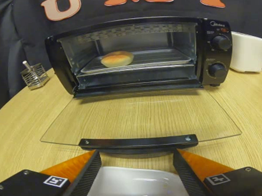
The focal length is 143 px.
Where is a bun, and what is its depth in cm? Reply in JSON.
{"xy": [117, 58], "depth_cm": 28.2}
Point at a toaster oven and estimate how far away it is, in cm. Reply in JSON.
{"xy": [139, 55], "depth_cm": 35.8}
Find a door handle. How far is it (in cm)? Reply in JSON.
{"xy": [137, 142], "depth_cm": 15.5}
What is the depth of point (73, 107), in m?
0.30
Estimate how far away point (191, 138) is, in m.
0.14
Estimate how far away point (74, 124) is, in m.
0.26
